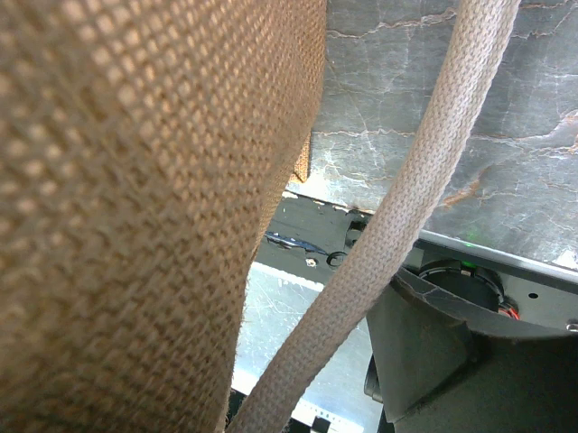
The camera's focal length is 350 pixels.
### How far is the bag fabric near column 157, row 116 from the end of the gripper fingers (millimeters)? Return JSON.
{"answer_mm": 101}

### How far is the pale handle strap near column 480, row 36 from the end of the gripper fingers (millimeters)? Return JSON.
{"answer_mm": 101}

